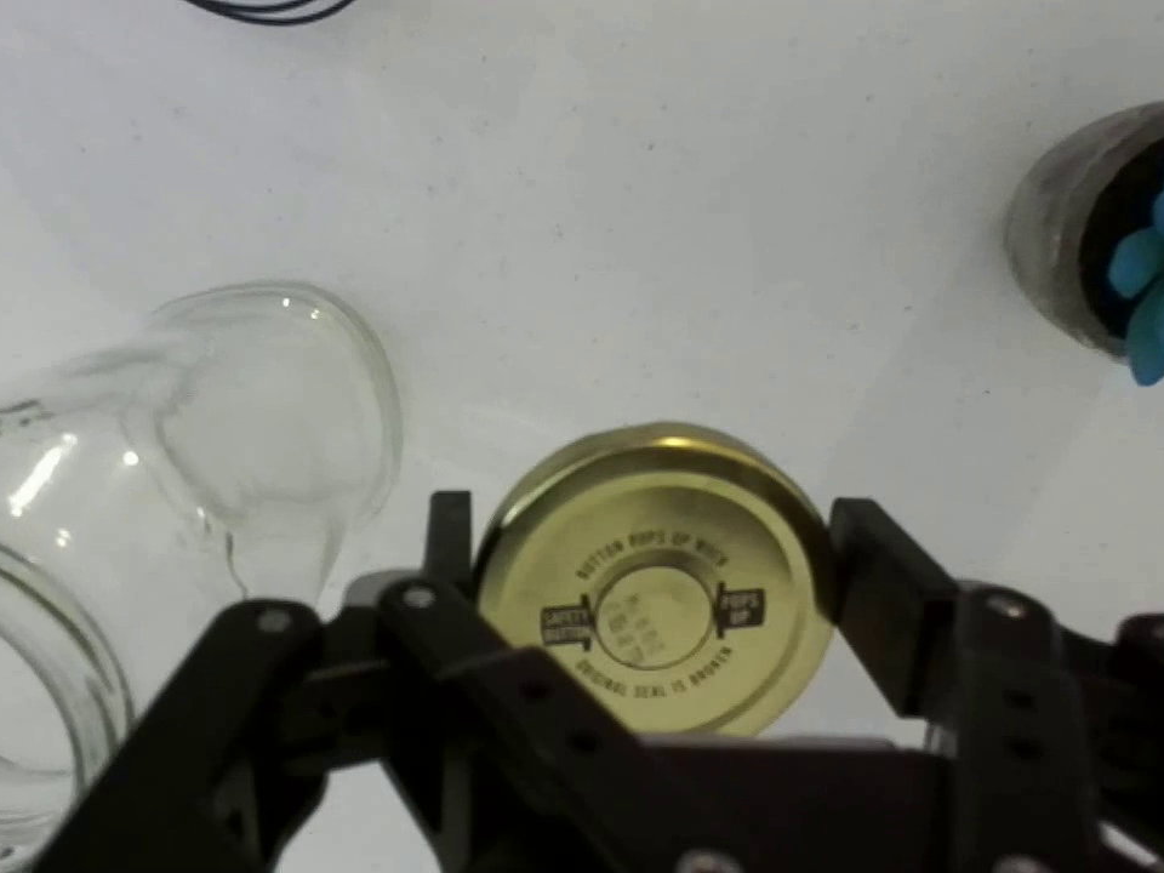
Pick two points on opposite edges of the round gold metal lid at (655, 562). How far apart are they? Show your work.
True size ≈ 6.5 cm
Edges: (529, 472), (812, 675)
Apparent size = √((812 − 529)² + (675 − 472)²) = 348 px
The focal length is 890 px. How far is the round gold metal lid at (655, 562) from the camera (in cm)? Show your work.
Distance = focal length × true size / apparent size = 890 × 6.5 / 348 = 16.6 cm
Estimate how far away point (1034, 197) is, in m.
0.23
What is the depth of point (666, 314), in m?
0.27
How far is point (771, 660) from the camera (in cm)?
16.4
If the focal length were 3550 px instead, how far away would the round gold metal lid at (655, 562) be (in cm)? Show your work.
Distance = focal length × true size / apparent size = 3550 × 6.5 / 348 = 66.3 cm
